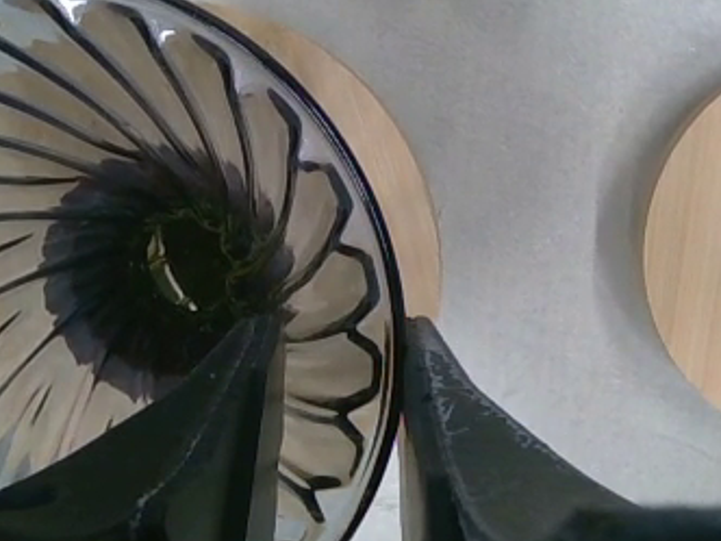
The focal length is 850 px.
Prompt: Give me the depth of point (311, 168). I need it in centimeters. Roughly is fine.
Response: 16 centimeters

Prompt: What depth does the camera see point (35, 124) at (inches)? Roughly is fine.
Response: 7 inches

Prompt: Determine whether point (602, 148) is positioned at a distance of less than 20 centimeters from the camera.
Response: nope

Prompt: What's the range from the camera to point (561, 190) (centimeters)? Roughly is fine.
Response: 27 centimeters

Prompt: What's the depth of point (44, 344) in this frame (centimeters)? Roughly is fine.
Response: 18 centimeters

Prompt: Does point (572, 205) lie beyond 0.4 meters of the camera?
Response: nope

